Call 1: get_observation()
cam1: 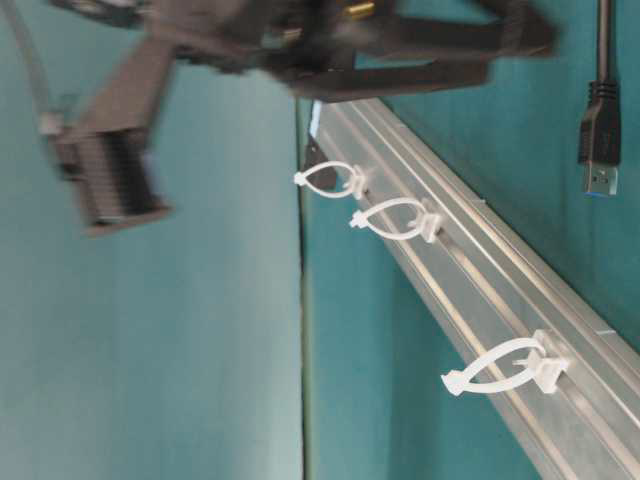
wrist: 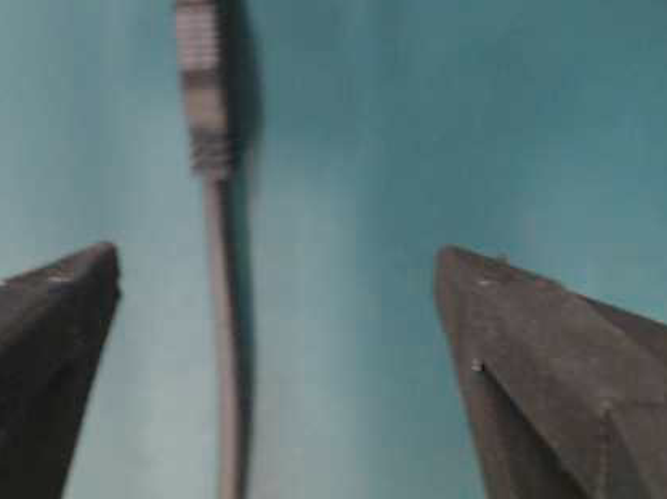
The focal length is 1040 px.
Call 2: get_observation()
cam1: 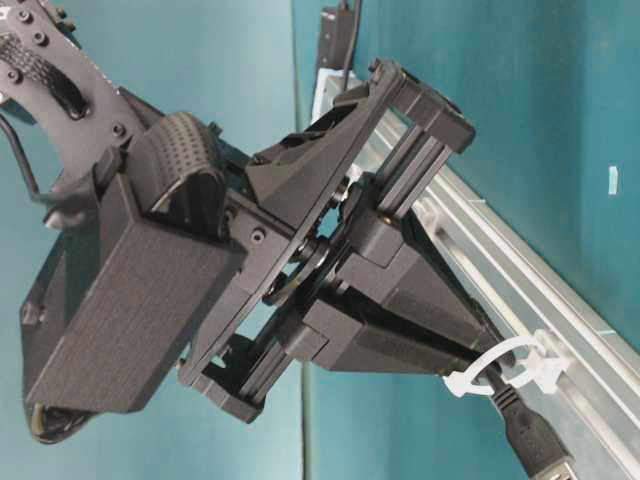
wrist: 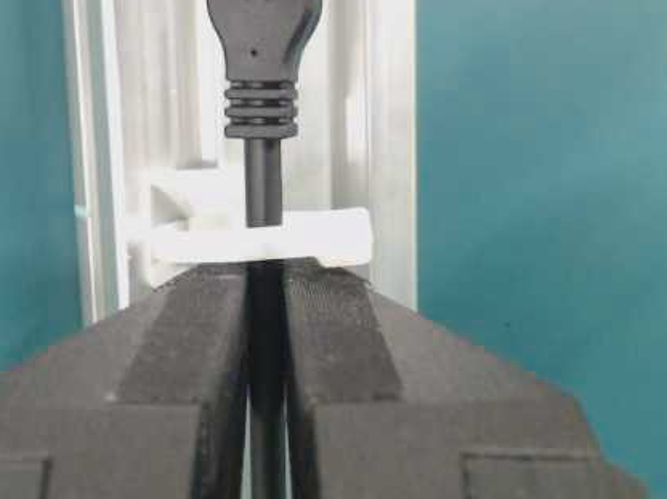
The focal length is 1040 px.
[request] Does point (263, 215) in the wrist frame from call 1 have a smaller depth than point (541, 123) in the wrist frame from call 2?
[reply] yes
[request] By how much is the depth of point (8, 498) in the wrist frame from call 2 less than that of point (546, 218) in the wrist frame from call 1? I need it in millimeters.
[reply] 129
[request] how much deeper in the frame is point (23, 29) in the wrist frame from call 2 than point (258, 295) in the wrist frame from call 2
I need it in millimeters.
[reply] 31
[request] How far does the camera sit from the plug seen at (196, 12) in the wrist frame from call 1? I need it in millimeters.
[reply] 181
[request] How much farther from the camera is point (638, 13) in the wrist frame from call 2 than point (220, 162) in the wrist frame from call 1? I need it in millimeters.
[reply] 56
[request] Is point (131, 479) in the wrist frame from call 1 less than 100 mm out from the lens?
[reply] no
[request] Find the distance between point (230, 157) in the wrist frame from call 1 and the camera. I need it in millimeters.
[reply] 193
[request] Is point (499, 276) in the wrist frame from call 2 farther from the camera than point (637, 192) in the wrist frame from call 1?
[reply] yes
